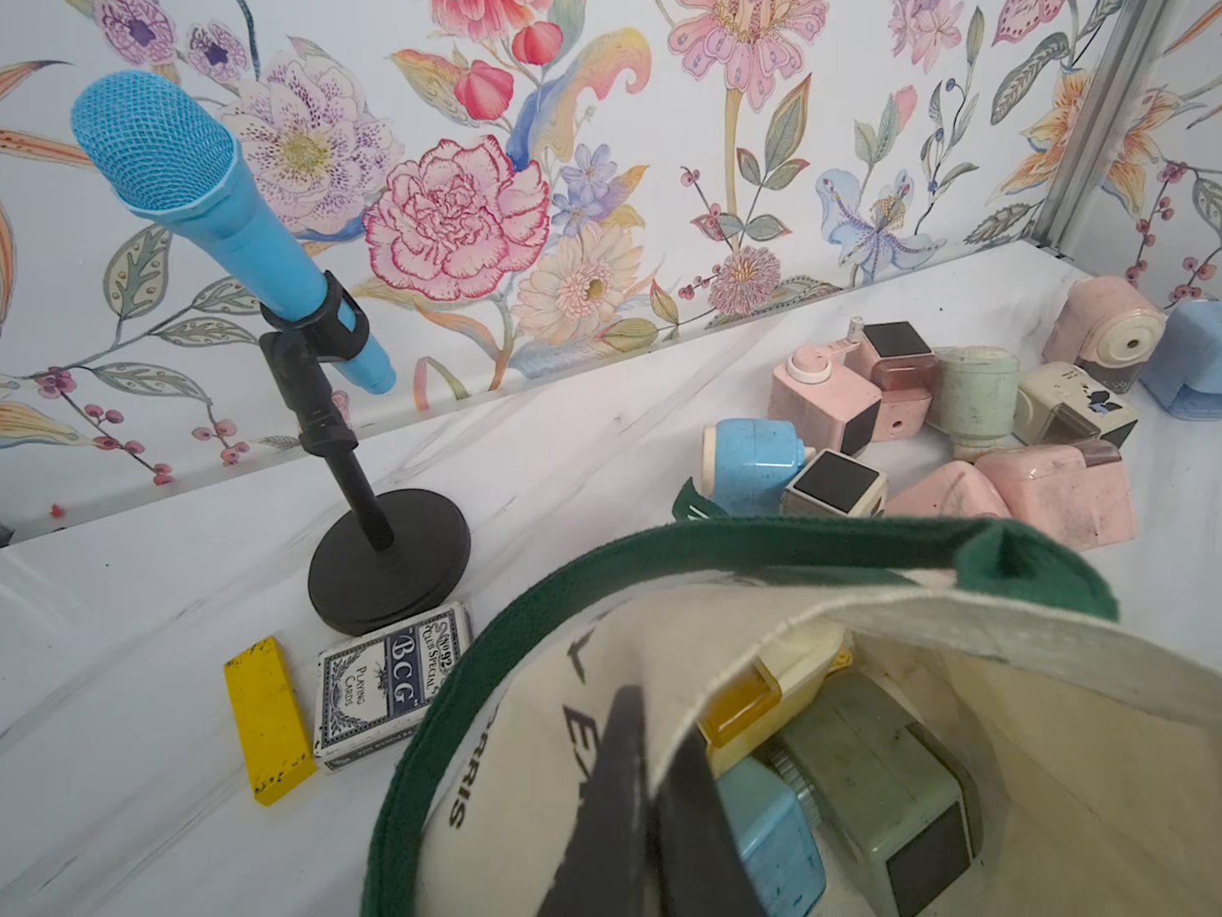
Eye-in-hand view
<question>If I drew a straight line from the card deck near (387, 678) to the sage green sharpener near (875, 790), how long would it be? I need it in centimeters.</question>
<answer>27.4 cm</answer>
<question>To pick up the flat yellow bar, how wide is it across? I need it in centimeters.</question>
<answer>3.7 cm</answer>
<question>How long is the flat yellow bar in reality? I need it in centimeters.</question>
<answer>9.0 cm</answer>
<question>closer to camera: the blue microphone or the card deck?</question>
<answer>the blue microphone</answer>
